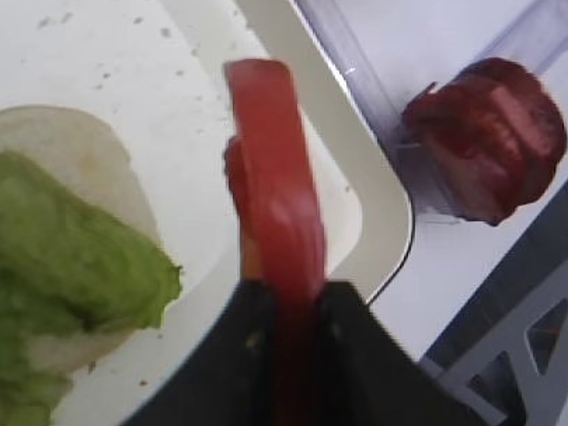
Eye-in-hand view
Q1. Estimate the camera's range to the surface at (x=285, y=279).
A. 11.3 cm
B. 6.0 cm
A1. A.

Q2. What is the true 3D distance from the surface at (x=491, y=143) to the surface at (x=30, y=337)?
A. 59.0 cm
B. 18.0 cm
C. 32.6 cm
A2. B.

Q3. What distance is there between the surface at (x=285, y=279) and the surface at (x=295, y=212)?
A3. 1.1 cm

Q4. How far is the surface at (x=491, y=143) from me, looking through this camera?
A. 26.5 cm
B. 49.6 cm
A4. A.

